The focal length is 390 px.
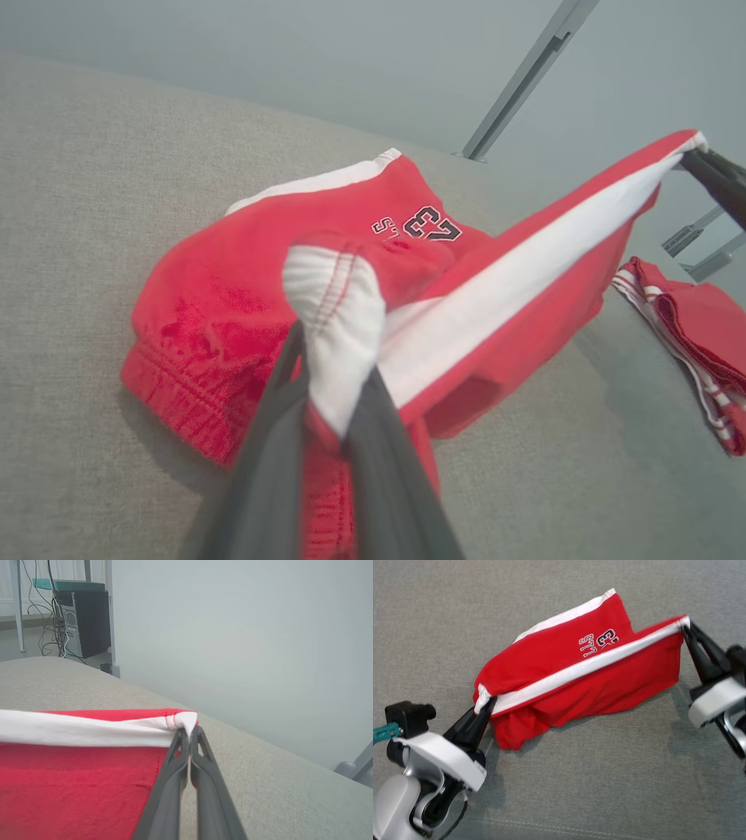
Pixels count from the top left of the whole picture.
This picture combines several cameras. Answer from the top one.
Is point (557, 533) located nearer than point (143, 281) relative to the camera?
No

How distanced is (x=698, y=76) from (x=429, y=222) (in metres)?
0.964

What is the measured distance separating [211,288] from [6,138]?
17.2 centimetres

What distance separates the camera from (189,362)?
5.78 inches

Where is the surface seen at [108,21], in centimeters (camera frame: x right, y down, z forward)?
(-37.4, -36.9, 52.5)

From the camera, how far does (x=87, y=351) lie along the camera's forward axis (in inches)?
6.06

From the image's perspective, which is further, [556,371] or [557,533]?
[556,371]

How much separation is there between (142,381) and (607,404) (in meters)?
0.300

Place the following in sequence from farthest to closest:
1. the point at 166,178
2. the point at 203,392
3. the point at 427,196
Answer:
the point at 427,196 → the point at 166,178 → the point at 203,392

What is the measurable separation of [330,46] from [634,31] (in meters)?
0.577

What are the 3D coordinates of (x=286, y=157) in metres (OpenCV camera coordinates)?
(-0.071, -0.099, 0.318)

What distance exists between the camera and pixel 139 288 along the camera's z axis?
183 millimetres

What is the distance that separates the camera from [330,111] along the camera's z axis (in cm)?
72.7

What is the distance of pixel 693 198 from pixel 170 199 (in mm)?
1527

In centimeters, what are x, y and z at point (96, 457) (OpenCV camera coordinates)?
(-10.5, 6.7, 13.3)

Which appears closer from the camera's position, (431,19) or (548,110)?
(431,19)

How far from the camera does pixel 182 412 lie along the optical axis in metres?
0.143

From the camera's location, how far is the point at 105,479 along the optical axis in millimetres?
130

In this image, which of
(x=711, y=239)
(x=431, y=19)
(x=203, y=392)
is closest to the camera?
(x=203, y=392)

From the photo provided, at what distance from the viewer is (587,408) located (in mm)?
277

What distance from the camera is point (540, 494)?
21.8 cm

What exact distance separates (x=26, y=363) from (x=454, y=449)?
0.203 metres

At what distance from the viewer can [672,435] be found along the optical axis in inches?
12.12
